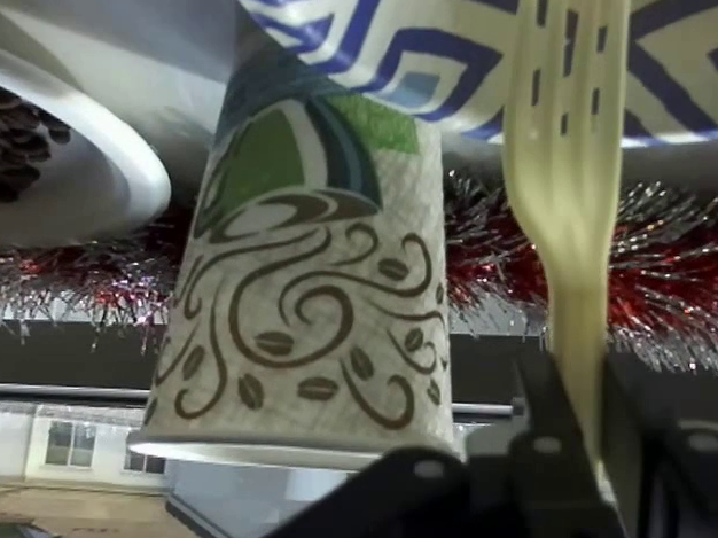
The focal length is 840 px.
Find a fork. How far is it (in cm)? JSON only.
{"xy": [564, 122], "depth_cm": 16.7}
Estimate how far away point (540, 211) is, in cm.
16.6
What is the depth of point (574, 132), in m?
0.167
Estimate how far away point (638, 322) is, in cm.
32.1
